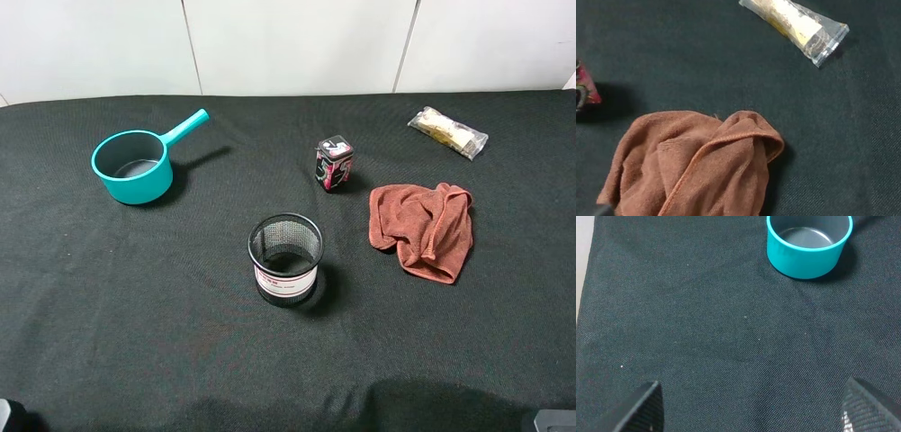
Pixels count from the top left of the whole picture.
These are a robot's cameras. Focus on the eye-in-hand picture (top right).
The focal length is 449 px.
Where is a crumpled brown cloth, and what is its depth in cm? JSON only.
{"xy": [691, 189], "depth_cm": 35.7}
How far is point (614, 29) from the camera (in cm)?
53.0
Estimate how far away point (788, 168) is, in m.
0.437
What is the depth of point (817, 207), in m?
0.416
